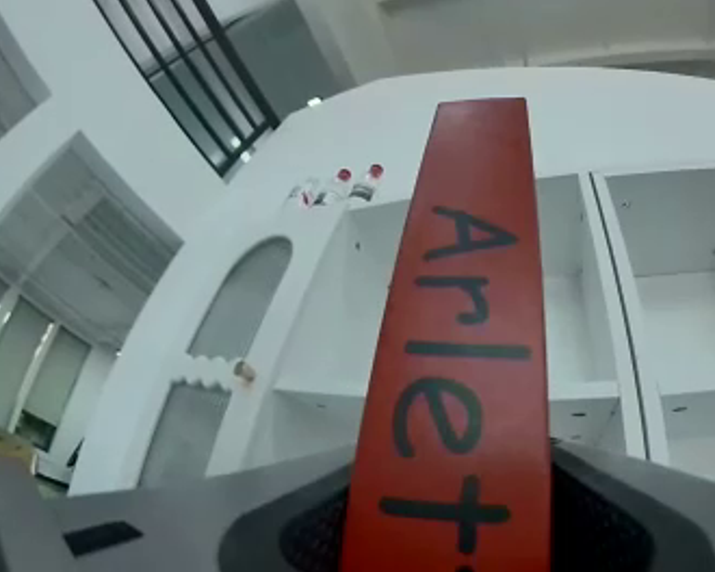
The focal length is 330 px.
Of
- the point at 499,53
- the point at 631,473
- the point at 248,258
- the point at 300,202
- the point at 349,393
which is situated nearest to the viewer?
the point at 631,473

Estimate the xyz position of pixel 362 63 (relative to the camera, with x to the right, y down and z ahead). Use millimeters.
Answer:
(-77, -2520, 3409)

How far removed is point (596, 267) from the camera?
0.303m

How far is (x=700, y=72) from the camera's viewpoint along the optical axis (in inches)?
89.83

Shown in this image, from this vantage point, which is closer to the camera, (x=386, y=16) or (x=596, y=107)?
(x=596, y=107)

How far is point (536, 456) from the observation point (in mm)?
63

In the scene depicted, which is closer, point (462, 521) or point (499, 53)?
point (462, 521)

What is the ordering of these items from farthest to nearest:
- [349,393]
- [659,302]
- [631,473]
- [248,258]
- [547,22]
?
[547,22]
[248,258]
[659,302]
[349,393]
[631,473]

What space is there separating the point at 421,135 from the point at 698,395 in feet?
4.170

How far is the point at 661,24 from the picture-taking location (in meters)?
2.179

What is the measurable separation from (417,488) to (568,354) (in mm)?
529

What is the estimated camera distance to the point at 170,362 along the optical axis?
0.577 meters

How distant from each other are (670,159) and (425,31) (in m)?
4.262

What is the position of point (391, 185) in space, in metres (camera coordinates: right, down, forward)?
(0.101, -0.333, 1.067)

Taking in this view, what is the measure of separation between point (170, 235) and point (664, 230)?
2067 millimetres

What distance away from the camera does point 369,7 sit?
346.8 centimetres

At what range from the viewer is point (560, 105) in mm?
949

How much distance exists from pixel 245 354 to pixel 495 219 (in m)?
0.446

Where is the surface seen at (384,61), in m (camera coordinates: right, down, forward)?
(0.187, -2.884, 3.800)

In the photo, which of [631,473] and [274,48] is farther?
[274,48]

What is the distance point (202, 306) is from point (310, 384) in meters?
0.336

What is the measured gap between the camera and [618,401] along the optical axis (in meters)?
0.212

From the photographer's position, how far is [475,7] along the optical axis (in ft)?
10.228
